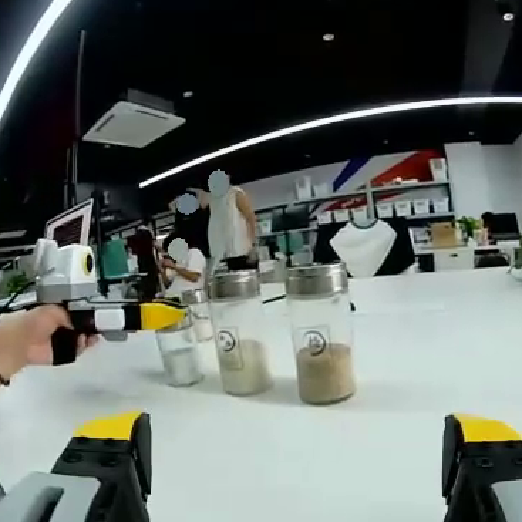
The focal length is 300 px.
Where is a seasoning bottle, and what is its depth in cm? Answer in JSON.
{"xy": [317, 289], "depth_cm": 23.9}
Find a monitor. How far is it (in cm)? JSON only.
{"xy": [70, 226], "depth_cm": 72.4}
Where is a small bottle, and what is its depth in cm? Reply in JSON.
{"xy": [178, 347], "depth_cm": 31.6}
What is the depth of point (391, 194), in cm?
459.9
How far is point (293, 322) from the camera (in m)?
0.257
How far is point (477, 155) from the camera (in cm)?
393.8
